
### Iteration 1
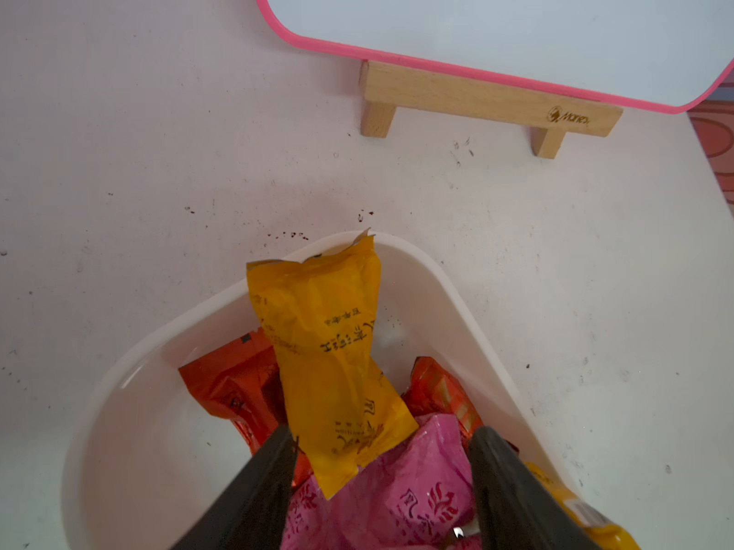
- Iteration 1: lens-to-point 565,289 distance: 24cm

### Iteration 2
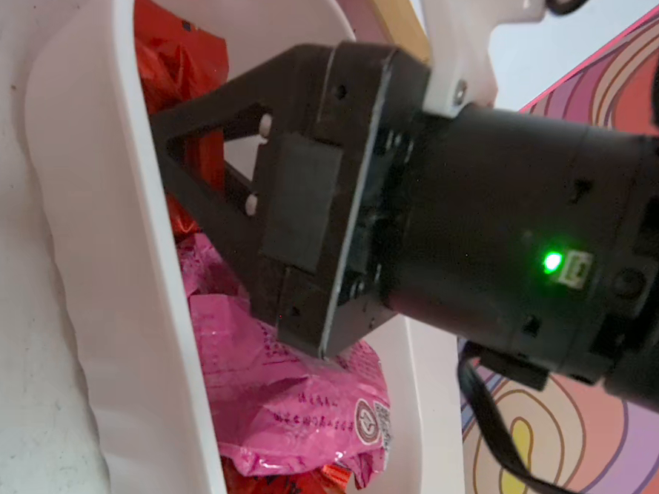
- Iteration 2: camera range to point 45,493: 14cm
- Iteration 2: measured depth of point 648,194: 12cm
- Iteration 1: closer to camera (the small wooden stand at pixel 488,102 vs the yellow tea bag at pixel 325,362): the yellow tea bag
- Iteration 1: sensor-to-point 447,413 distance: 16cm
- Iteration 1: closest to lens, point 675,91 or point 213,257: point 213,257
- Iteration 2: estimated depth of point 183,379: 12cm
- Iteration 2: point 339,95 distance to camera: 12cm
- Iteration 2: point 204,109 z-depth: 14cm
